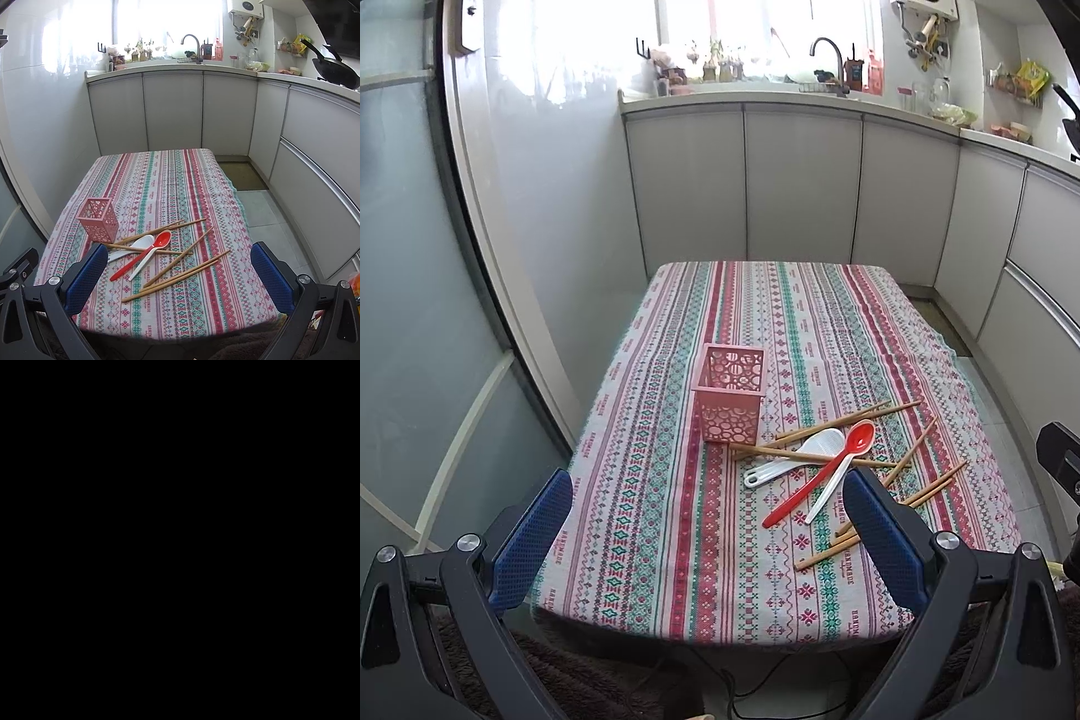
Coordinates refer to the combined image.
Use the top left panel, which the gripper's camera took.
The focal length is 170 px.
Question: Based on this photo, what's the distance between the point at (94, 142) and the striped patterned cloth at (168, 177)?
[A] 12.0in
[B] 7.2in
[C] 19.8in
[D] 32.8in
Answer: D

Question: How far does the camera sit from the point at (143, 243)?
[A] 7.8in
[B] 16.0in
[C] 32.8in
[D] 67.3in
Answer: B

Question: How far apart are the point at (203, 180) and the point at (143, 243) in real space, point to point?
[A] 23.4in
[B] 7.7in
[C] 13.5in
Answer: C

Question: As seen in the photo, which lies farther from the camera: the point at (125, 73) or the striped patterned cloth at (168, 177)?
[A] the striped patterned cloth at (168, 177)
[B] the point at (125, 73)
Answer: B

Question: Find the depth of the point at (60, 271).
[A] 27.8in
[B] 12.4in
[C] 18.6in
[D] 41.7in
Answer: B

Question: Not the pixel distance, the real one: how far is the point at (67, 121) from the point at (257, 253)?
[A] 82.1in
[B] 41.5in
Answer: B

